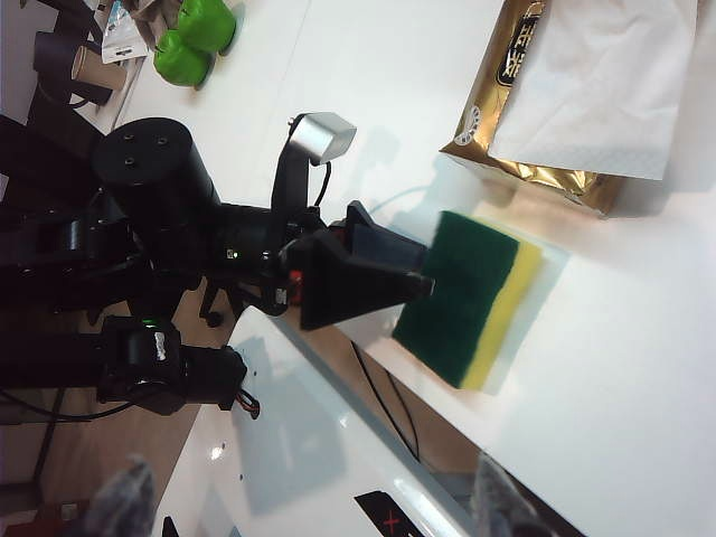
The spot at pixel (534, 159) is at a depth of 0.28 m.
Looking at the spot at pixel (34, 429) and the spot at pixel (81, 111), the camera sits closer to the spot at pixel (81, 111).
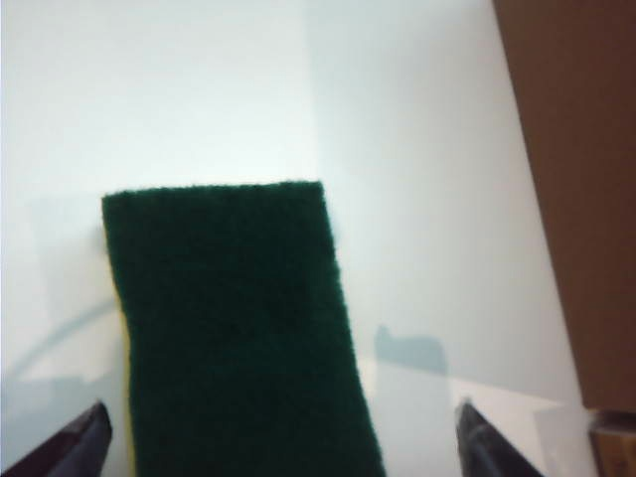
The spot at pixel (371, 367) is at a depth of 0.18 m.
Looking at the spot at pixel (316, 297) and the spot at pixel (284, 70), the camera sits closer to the spot at pixel (316, 297).
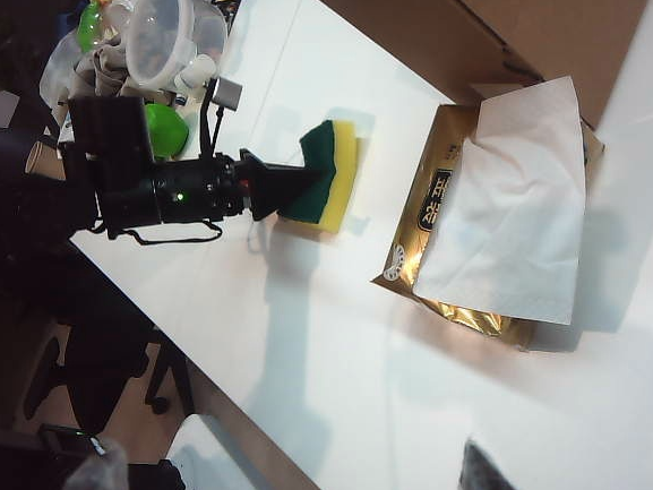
The spot at pixel (116, 66) is at a depth of 0.84 m.
Looking at the spot at pixel (621, 72) and the spot at pixel (45, 267), the camera sits closer to the spot at pixel (621, 72).
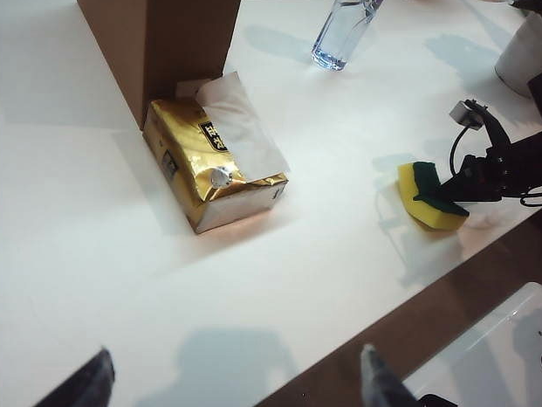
The spot at pixel (483, 331) is at a depth of 0.47 m.
Looking at the spot at pixel (379, 205) and the spot at pixel (400, 19), the camera sits closer to the spot at pixel (379, 205).
